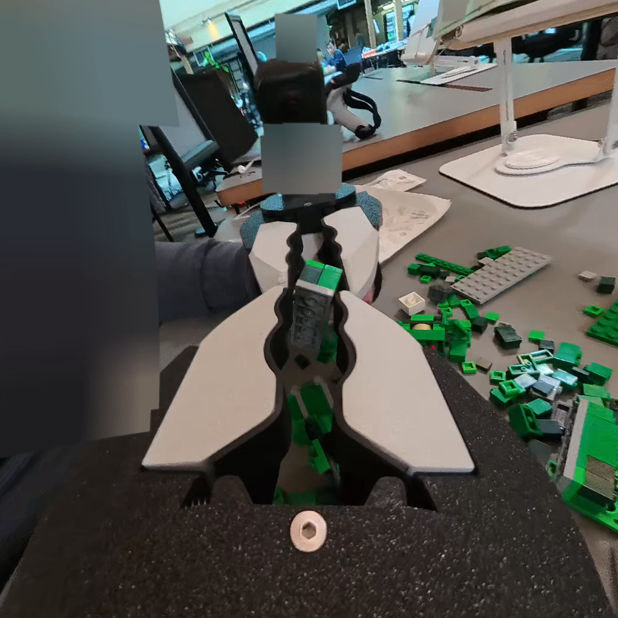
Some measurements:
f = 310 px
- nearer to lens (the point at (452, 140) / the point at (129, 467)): The point at (129, 467)
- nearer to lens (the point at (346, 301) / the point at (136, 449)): The point at (136, 449)
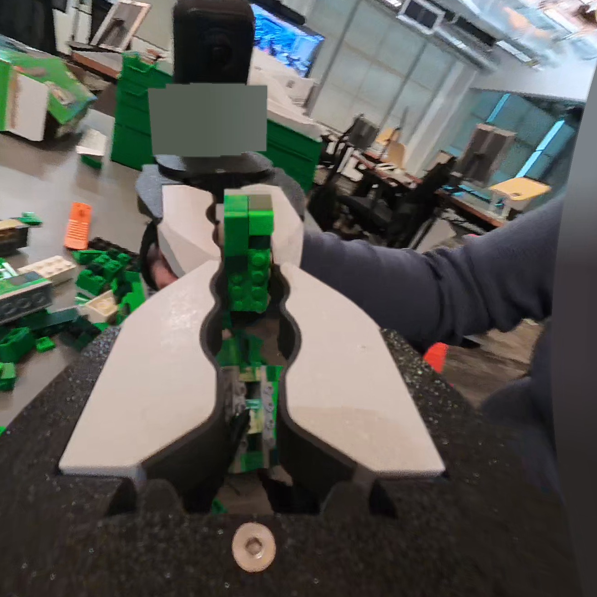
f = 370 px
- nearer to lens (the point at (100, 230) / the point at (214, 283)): The point at (214, 283)
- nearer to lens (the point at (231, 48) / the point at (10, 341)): The point at (10, 341)
